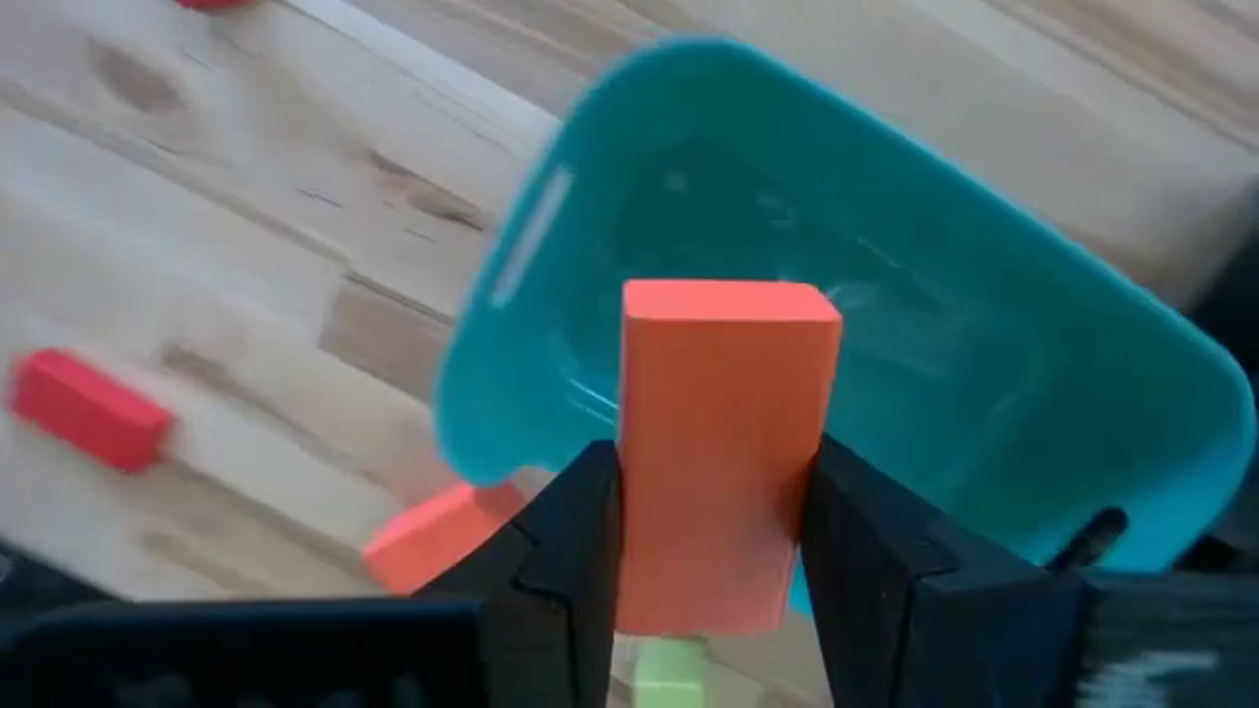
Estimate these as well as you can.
From end to end, how long is the orange-red block seen at (732, 343)?
[A] 0.056 m
[B] 0.032 m
A
Which is farther away in this picture, the orange-red block seen at (732, 343) or the red block seen at (103, 415)?
[A] the red block
[B] the orange-red block
A
Teleop here, how wide is the orange-red block seen at (732, 343) so I can set the jaws?
[A] 0.027 m
[B] 0.013 m
A
